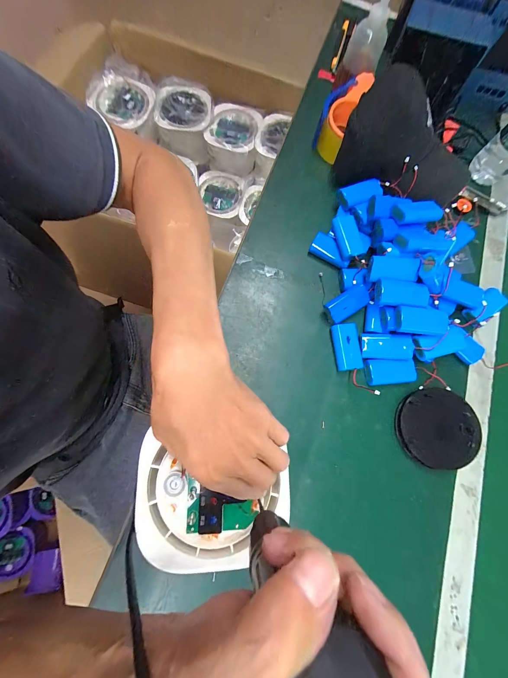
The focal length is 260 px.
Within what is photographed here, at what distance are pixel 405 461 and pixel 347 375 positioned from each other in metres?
0.136

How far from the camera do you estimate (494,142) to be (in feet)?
1.466

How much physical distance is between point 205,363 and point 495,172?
2.105ft

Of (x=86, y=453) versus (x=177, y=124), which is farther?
(x=177, y=124)

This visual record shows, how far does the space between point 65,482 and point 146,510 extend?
33.7 cm

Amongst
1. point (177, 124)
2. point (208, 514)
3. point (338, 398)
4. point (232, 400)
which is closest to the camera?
point (232, 400)

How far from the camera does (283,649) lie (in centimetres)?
8.2

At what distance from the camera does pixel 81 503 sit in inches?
18.09

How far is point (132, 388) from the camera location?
1.653 ft

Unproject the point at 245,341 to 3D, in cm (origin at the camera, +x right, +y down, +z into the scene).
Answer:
(-1.3, 0.3, 37.1)

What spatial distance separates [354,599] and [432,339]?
0.350 meters

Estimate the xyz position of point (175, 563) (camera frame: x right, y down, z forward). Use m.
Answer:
(-0.068, 0.195, 0.224)

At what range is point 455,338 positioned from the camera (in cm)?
36.3

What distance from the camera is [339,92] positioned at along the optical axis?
416mm

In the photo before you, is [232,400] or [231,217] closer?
[232,400]

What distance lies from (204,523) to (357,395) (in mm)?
251

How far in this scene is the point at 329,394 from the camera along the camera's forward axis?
0.367 m

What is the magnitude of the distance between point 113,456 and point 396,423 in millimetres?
476

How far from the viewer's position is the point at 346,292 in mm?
381

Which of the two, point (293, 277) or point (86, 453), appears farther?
point (86, 453)

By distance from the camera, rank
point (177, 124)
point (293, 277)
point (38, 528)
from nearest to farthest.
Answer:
point (293, 277), point (177, 124), point (38, 528)

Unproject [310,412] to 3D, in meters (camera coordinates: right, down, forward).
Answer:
(0.081, 0.104, 0.365)

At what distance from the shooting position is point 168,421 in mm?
178
